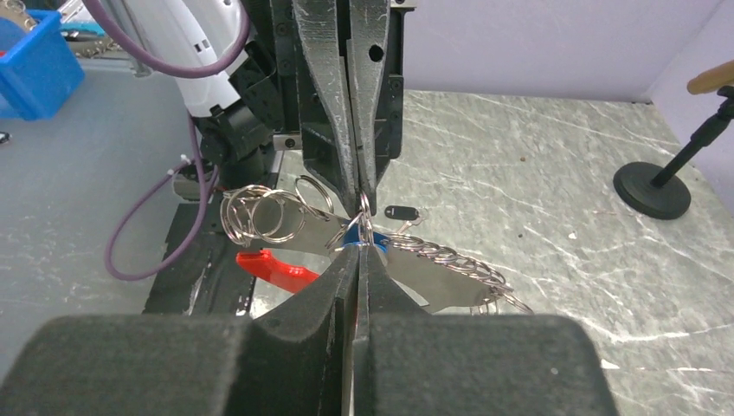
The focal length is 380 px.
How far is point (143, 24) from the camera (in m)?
0.366
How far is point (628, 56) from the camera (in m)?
0.715
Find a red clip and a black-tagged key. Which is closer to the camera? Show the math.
Red clip: at (289, 275), depth: about 19.1 cm
Black-tagged key: at (398, 212), depth: about 54.5 cm
Depths: 19.1 < 54.5
Answer: red clip
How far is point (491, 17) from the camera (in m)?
0.657
